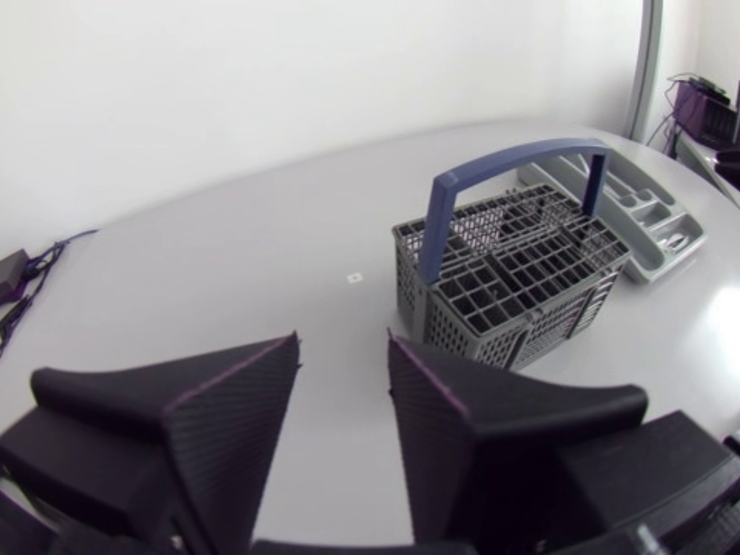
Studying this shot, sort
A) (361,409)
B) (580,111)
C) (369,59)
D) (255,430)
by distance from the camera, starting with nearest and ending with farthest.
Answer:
(255,430)
(361,409)
(369,59)
(580,111)

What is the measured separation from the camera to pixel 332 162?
0.702m

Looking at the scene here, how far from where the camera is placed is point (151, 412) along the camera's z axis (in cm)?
3.9

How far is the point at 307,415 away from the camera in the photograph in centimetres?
32.6

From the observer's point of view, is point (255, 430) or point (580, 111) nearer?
point (255, 430)

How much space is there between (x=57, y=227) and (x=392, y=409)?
31.28 inches

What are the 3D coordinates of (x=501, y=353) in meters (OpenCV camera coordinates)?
(0.114, 0.067, 0.283)

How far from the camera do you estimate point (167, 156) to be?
1.931 ft

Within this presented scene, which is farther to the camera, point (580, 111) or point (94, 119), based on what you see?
point (580, 111)

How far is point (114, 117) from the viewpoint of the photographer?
48.5cm

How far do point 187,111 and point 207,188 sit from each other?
6.88 inches

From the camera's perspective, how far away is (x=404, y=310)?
390 millimetres

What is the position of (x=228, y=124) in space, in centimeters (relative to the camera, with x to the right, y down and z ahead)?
(-27.9, -30.0, 60.3)

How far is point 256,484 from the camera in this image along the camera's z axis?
0.252 ft

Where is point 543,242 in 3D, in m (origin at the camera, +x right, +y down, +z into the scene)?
(0.166, -0.031, 0.304)

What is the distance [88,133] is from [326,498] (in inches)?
28.51

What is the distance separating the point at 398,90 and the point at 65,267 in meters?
0.820

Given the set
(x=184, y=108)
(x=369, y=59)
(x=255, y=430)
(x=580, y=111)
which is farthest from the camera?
(x=580, y=111)

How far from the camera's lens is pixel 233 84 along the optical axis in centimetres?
55.4

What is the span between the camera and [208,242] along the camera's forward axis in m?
0.534

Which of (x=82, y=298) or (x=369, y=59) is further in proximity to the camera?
(x=369, y=59)

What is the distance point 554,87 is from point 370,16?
0.637 metres

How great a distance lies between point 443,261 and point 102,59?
2.198 ft
